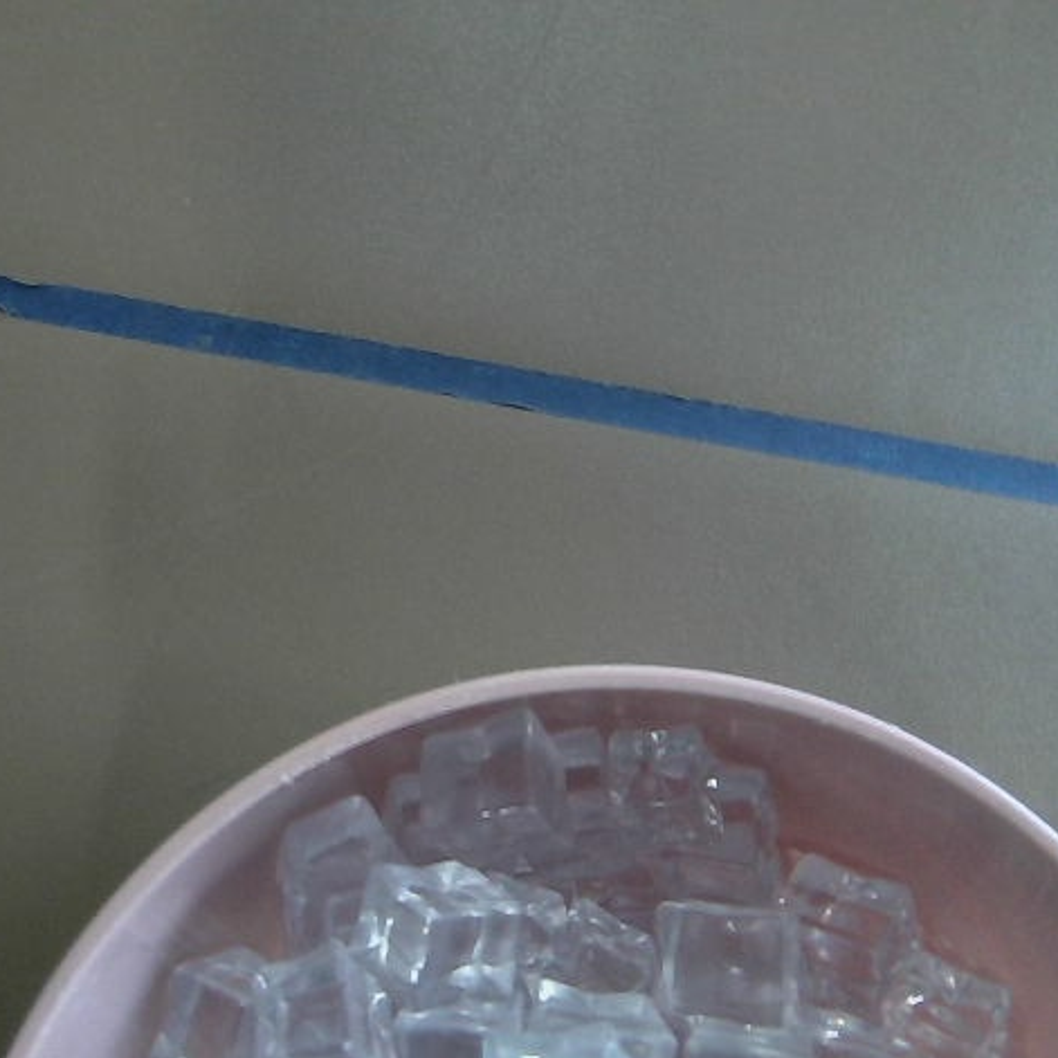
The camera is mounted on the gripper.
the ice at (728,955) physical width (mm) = 26
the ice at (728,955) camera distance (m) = 0.20
